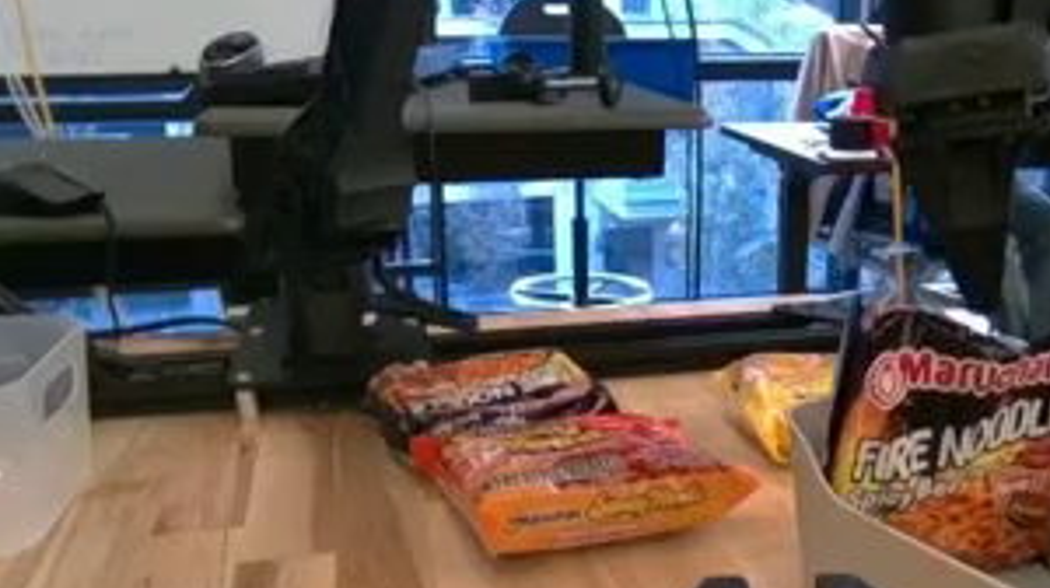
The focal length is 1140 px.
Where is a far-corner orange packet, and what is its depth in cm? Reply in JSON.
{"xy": [589, 477], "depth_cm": 52.9}
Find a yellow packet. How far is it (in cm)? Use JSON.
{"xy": [761, 390], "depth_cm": 65.9}
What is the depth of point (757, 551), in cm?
53.6
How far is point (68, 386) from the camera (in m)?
0.583
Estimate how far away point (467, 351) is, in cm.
77.7
